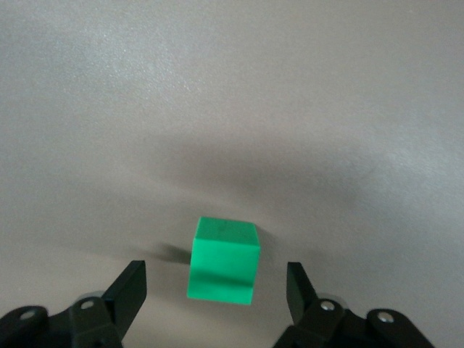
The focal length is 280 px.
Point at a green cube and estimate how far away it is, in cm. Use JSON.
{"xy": [223, 261], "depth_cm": 13.6}
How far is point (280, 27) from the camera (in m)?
0.14
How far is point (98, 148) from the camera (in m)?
0.15
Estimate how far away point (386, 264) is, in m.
0.17
